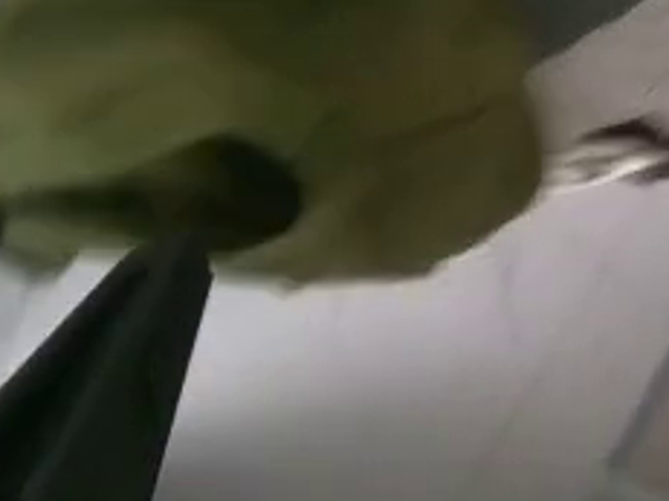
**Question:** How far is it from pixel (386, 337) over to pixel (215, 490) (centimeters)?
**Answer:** About 18.9cm.

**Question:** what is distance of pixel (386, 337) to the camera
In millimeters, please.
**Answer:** About 819mm.

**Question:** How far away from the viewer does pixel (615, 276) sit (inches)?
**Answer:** About 36.3in.

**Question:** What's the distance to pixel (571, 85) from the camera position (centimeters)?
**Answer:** About 37.1cm.

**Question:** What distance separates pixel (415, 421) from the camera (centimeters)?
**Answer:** About 85.8cm.

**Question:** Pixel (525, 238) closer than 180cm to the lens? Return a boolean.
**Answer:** True

